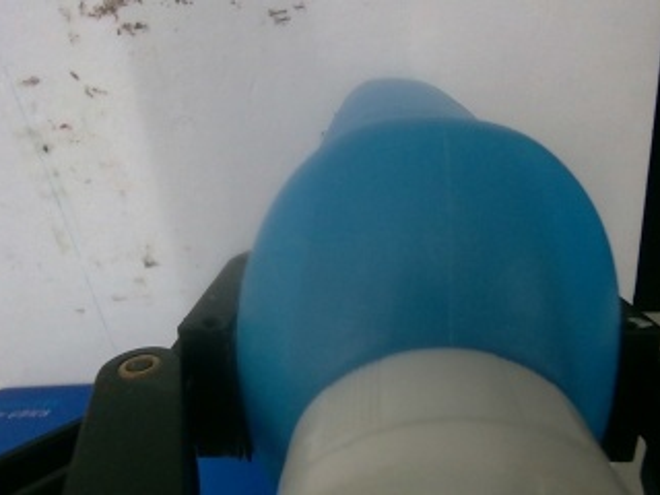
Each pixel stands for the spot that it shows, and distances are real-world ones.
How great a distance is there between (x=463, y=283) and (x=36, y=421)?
11.22 inches

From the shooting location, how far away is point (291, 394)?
0.067 meters

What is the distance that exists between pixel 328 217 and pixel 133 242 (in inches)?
8.20

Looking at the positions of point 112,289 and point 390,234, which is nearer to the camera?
point 390,234

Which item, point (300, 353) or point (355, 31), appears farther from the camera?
point (355, 31)

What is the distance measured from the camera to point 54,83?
22.1cm

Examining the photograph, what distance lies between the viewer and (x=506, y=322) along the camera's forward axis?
6.3cm

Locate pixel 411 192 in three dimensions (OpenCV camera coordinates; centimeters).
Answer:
(1.2, -0.8, 6.6)

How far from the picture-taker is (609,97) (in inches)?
7.58

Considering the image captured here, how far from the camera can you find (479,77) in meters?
0.196

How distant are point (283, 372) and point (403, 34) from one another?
0.568 ft

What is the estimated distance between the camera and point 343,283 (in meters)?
0.066

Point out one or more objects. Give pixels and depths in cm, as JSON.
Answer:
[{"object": "bottle", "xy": [432, 269], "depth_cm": 6.4}]

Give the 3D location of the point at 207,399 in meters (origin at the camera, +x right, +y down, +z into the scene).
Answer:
(-0.021, 0.026, 0.078)

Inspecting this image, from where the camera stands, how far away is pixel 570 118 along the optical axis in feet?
0.648

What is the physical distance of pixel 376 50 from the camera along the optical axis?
0.198m

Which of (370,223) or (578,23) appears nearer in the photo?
(370,223)

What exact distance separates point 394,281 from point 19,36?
0.785 feet
